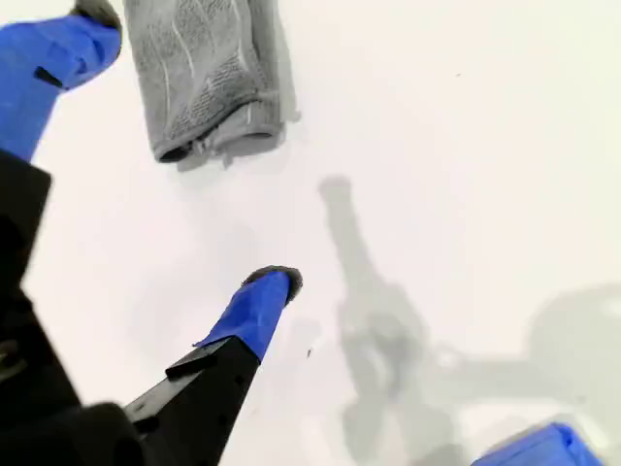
Please report the distance between the lens and the surface at (485, 142).
=> 19.1 centimetres
The surface at (542, 154) is less than 10 centimetres from camera, true? Yes or no?
=> no
So how far is the surface at (542, 154) from the surface at (485, 142)?
=> 2.3 centimetres
Work out how far the surface at (319, 220) is from the camera's viewpoint.
=> 22.9 centimetres
How far is the surface at (393, 191) from where the picture was taken?
=> 21.2 centimetres
Is it the case that the surface at (378, 34) is closer to the camera than the surface at (125, 183)? Yes or no?
=> yes
Say the depth of the surface at (325, 180).
=> 22.6 centimetres
